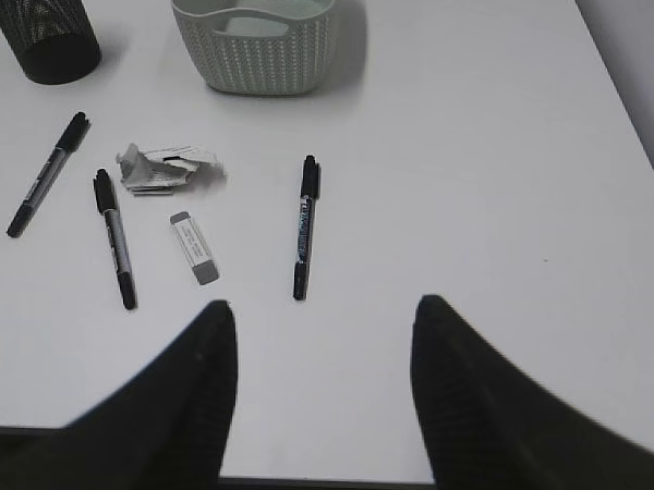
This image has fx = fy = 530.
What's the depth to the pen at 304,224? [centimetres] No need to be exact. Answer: The depth is 41 centimetres.
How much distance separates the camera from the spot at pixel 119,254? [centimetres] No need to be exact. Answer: Depth: 40 centimetres.
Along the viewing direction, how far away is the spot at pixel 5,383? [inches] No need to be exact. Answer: About 14 inches from the camera.
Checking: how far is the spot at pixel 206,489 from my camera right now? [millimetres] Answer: Somewhere near 97 millimetres.
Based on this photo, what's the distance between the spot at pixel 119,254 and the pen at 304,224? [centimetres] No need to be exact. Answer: Around 14 centimetres, point to point.
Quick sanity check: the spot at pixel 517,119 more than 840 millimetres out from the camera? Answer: No
